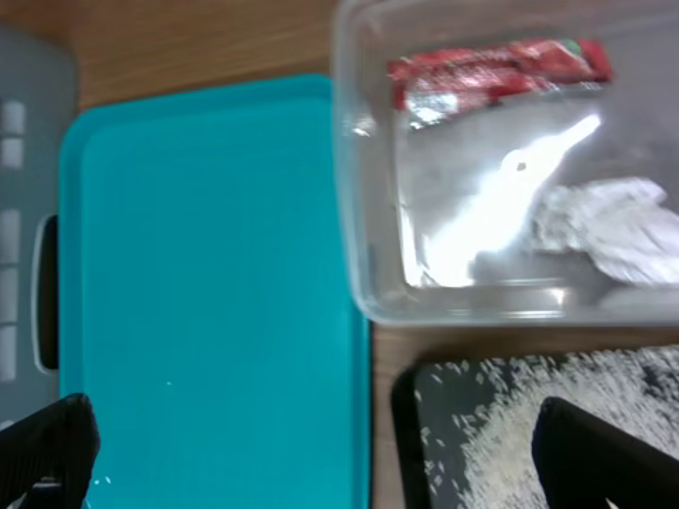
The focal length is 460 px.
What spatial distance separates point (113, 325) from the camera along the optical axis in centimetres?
42.2

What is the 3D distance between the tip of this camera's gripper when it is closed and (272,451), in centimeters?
31.0

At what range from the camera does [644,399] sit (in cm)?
29.7

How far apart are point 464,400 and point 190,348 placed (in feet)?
0.756

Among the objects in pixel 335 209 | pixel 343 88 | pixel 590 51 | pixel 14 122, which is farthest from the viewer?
pixel 14 122

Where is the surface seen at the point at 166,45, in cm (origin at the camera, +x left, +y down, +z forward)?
(15.9, -19.2, 41.0)

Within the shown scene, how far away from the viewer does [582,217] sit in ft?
0.880

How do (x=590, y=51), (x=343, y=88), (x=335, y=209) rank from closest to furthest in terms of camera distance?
(x=343, y=88)
(x=590, y=51)
(x=335, y=209)

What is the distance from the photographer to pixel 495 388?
0.323 metres

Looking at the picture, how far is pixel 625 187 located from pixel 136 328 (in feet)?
1.291

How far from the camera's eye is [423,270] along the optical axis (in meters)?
0.336

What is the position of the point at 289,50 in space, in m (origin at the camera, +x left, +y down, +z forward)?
(0.042, -0.168, 0.375)

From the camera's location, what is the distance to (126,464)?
416mm

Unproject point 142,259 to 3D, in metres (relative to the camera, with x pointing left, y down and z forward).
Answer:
(0.182, 0.005, 0.413)

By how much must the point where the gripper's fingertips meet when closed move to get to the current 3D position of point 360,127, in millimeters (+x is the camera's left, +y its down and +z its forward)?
(-17, -107, 170)

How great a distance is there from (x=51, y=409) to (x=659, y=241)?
29.0 centimetres

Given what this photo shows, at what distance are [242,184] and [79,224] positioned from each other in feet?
0.597

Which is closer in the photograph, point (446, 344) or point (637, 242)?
point (637, 242)

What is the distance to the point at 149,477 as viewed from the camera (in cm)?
40.9

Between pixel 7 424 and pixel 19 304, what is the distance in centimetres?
10.7

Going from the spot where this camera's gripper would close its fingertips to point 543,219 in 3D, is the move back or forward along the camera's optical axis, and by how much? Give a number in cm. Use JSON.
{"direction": "forward", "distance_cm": 19.8}

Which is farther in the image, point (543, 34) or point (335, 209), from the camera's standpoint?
point (335, 209)

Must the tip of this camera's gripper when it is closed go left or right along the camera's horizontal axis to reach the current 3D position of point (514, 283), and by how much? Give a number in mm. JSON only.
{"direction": "right", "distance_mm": 124}

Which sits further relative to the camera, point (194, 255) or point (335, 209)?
point (194, 255)

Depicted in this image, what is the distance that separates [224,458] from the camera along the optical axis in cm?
38.6

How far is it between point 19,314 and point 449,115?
0.403 metres

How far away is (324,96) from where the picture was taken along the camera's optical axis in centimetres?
36.1
